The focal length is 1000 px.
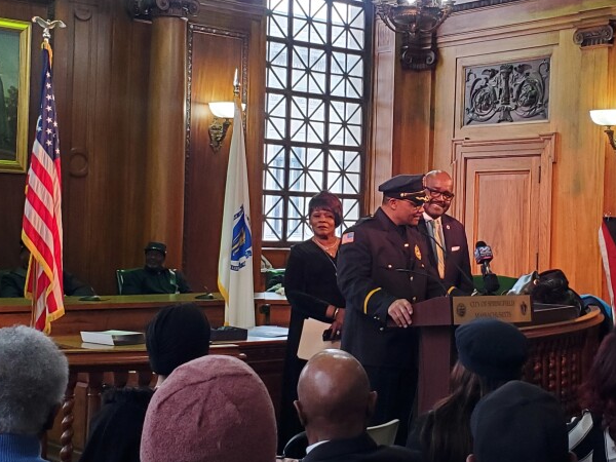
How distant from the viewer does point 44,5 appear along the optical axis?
8.57 meters

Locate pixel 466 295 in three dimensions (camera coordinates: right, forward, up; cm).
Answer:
(68, 431, -28)

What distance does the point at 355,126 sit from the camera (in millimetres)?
11485

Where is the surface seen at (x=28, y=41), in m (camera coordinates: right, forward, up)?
(-2.30, 8.38, 1.56)

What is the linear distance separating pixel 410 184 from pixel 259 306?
3.28 m

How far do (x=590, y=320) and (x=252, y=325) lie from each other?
238cm

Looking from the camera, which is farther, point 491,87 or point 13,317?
point 491,87

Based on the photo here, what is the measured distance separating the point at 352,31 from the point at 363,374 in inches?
376

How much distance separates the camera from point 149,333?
2.78 meters

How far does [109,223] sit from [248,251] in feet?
7.07

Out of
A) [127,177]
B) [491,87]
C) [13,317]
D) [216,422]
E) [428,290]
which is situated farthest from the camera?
[491,87]

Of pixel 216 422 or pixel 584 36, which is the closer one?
pixel 216 422

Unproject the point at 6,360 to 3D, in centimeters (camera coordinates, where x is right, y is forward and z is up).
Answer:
(-53, 178, -23)

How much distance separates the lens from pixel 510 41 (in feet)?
34.8

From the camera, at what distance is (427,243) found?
185 inches

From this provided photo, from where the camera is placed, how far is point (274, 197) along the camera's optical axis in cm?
1074

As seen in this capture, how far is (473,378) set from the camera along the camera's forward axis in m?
2.88

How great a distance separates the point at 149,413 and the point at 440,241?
3654 mm

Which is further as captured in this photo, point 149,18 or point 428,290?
point 149,18

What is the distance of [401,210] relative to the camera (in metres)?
4.49

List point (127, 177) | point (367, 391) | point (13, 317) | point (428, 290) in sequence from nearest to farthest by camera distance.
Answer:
point (367, 391) → point (428, 290) → point (13, 317) → point (127, 177)

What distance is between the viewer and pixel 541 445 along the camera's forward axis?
1850 mm

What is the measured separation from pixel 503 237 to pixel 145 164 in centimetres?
390
